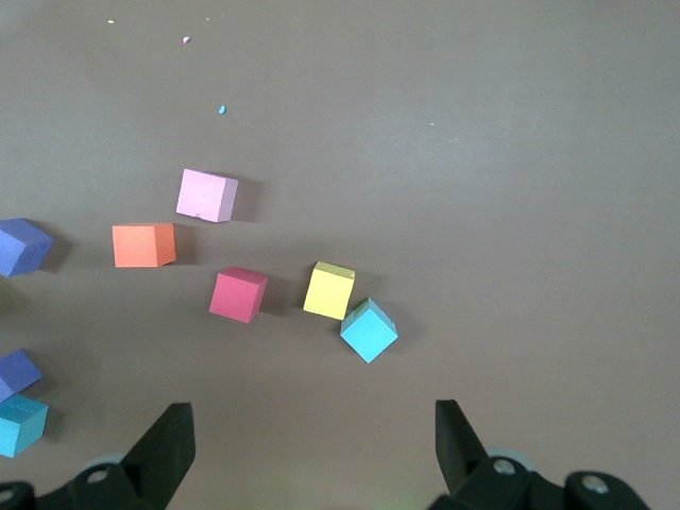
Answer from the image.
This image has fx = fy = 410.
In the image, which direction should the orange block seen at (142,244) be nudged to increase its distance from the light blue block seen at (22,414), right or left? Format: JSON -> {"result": "right"}
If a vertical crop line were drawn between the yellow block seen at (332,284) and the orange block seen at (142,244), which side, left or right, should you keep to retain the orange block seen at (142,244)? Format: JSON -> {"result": "left"}
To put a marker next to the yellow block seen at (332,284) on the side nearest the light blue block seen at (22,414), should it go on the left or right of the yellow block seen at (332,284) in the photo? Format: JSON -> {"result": "left"}
